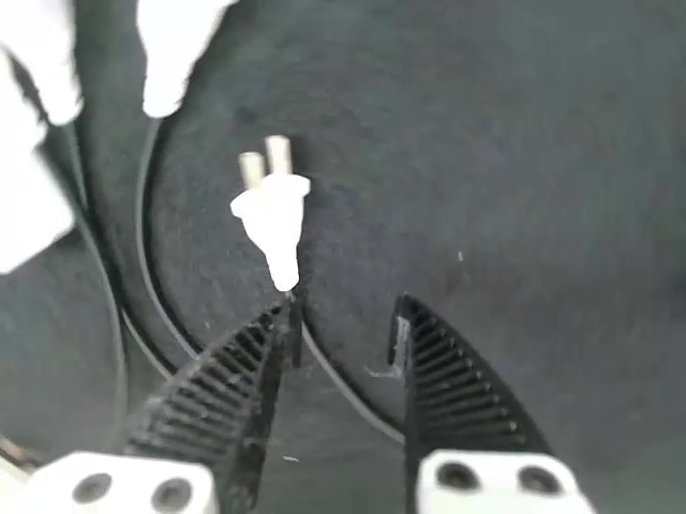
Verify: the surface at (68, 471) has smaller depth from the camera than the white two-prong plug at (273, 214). Yep.
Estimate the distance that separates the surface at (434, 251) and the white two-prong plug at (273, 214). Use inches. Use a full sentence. The straight-line distance between the surface at (434, 251) and the white two-prong plug at (273, 214) is 2.2 in.
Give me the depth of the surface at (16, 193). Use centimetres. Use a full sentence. The camera is separated from the surface at (16, 193) by 15.3 cm.
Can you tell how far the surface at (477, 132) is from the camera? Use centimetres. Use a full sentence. The surface at (477, 132) sits 14.8 cm from the camera.
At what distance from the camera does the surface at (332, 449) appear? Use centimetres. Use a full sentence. In this image, the depth of the surface at (332, 449) is roughly 22.2 cm.
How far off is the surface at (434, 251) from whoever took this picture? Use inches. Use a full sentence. From the lens, the surface at (434, 251) is about 6.7 in away.
